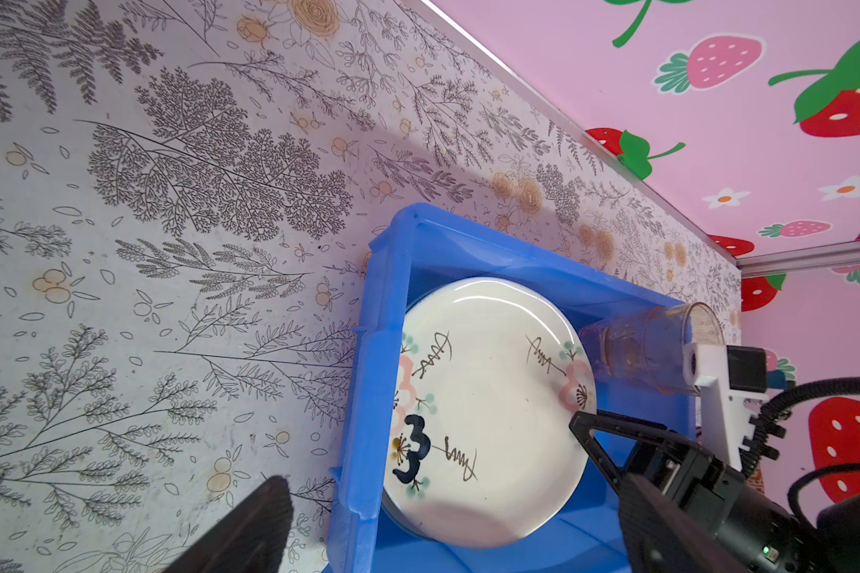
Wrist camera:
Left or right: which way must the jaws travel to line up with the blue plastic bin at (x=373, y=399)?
Left, that's it.
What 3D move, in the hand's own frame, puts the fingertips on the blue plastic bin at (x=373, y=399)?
Move 4.4 cm to the left, 4.7 cm down and 8.8 cm forward.
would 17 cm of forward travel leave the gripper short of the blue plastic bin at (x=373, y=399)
No
